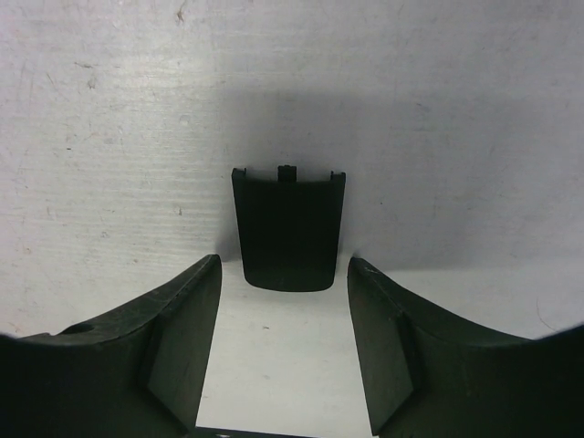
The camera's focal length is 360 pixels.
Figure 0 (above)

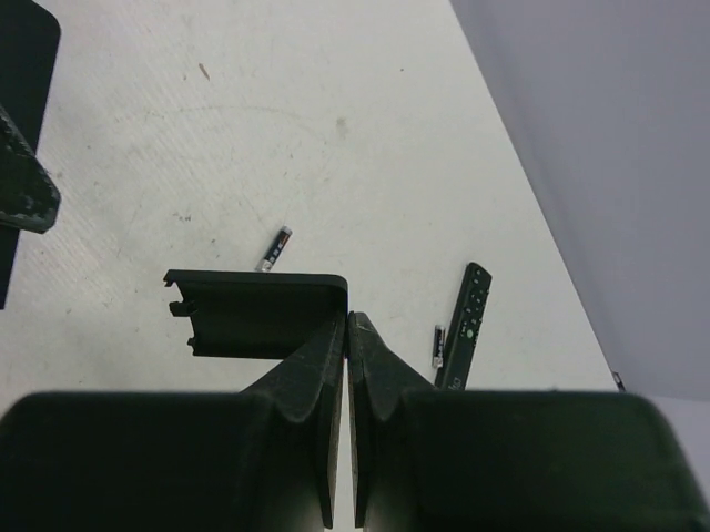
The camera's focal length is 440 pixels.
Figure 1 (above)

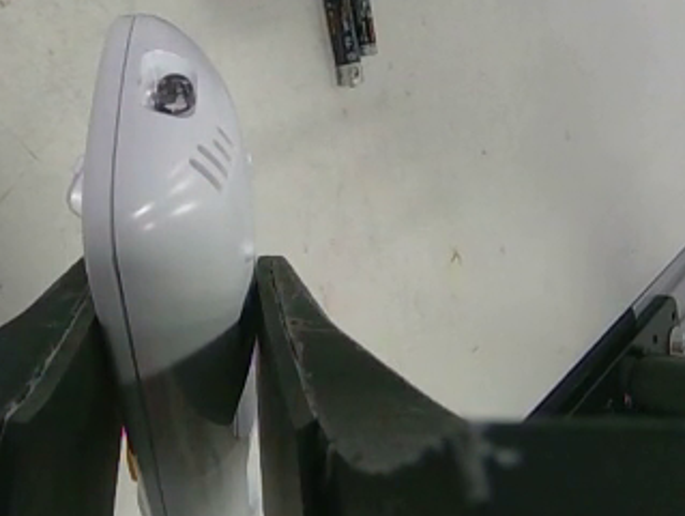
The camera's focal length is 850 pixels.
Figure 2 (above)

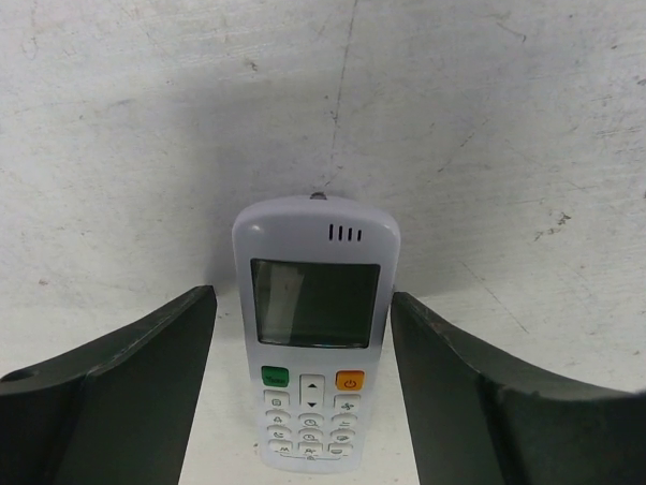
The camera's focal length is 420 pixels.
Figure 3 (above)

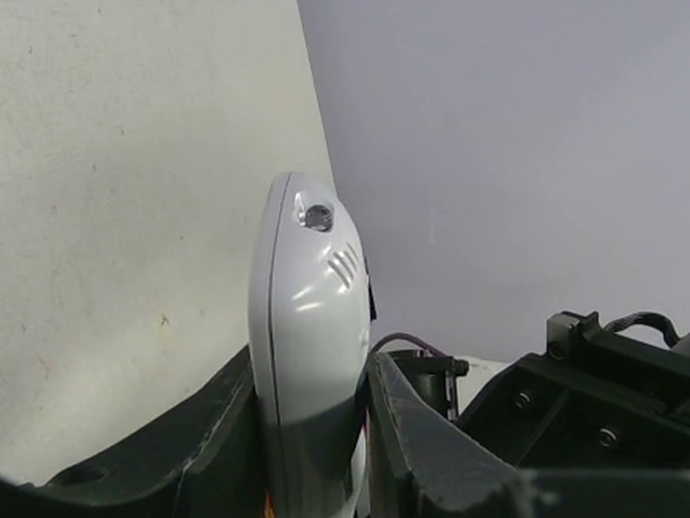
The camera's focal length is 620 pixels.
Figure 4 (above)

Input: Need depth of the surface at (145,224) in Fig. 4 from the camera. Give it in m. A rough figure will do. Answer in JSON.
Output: {"estimate_m": 0.38}
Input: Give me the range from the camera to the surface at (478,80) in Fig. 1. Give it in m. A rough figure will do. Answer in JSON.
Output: {"estimate_m": 0.55}
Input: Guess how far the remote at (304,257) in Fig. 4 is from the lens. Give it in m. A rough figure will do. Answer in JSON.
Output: {"estimate_m": 0.10}
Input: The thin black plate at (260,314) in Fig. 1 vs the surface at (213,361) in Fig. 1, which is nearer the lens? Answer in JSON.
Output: {"estimate": "thin black plate at (260,314) in Fig. 1"}
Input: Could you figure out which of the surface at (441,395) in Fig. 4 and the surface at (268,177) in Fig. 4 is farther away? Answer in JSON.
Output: {"estimate": "surface at (268,177) in Fig. 4"}
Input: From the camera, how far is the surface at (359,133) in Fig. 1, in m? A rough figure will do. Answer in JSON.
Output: {"estimate_m": 0.41}
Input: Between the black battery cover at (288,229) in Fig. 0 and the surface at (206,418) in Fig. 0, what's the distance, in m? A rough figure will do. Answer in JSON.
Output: {"estimate_m": 0.21}
